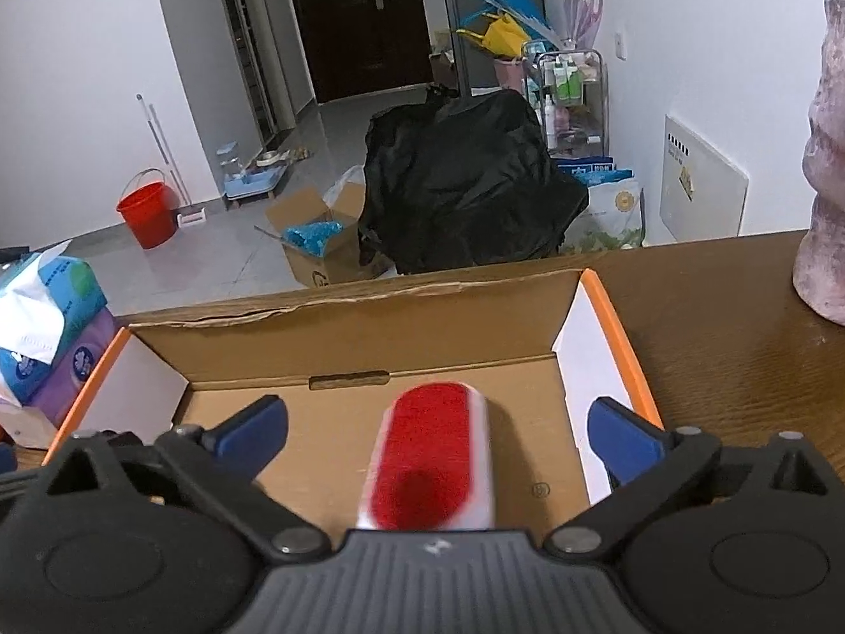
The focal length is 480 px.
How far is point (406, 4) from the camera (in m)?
3.704
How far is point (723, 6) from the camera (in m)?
0.714
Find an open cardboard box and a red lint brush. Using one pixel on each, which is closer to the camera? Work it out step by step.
Open cardboard box: at (349, 333), depth ~ 29.5 cm
Red lint brush: at (429, 457), depth ~ 20.2 cm
Comparison: 20.2 < 29.5
Closer: red lint brush
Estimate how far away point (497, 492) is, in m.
0.238
